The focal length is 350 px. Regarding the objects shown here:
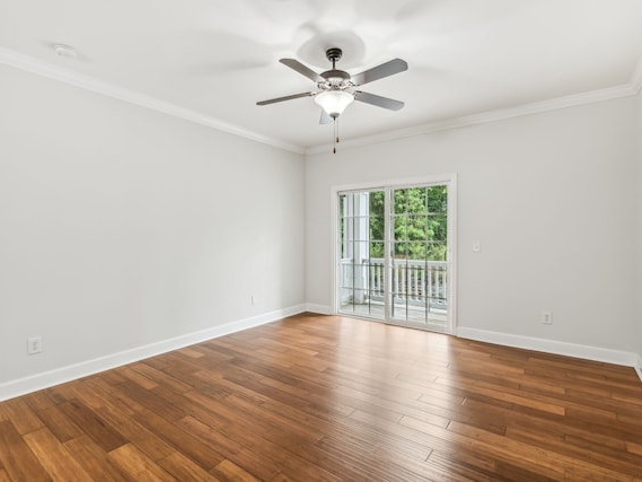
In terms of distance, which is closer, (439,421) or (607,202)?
(439,421)

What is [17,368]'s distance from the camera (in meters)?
2.74

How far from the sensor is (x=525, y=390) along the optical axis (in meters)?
2.81

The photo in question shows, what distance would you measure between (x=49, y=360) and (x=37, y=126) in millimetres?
1946

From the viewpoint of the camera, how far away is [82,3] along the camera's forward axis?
82.3 inches

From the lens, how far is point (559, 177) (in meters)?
3.64

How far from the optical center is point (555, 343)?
12.0ft

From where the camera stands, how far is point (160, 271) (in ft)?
12.2

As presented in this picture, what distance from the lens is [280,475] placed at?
1819 mm

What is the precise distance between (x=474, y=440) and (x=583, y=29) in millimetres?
2801

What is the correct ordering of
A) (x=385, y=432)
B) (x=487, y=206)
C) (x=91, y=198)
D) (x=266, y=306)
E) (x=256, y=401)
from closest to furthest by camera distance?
(x=385, y=432), (x=256, y=401), (x=91, y=198), (x=487, y=206), (x=266, y=306)

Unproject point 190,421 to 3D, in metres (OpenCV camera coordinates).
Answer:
(-0.89, 1.22, 2.35)

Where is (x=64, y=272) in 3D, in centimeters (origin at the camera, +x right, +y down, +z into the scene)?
(-222, 27, 299)

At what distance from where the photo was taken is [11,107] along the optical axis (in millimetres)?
2714

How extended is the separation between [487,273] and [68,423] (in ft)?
13.6

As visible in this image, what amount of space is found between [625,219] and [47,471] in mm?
4845

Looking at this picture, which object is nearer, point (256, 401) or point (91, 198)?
point (256, 401)

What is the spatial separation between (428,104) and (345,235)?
2319 millimetres

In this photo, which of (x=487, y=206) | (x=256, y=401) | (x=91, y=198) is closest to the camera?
(x=256, y=401)

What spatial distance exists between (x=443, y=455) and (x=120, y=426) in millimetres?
2057

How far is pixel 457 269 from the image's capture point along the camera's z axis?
428cm

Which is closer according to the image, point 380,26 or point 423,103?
point 380,26

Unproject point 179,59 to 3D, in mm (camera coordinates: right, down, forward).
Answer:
(-1124, -1446, 2758)
